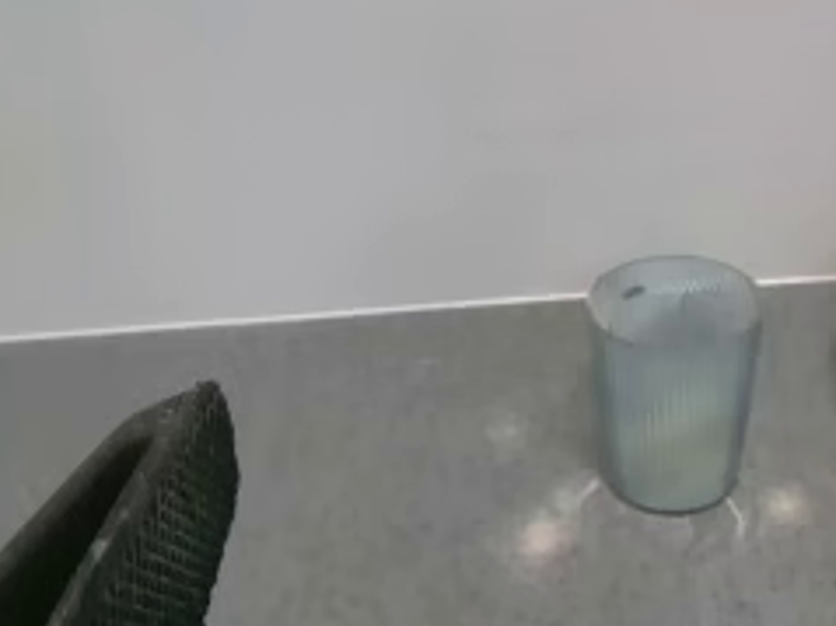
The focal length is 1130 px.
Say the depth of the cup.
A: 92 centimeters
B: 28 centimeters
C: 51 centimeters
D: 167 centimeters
C: 51 centimeters
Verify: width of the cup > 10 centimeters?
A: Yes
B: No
B: No
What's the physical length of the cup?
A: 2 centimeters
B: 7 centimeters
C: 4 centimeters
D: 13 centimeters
D: 13 centimeters
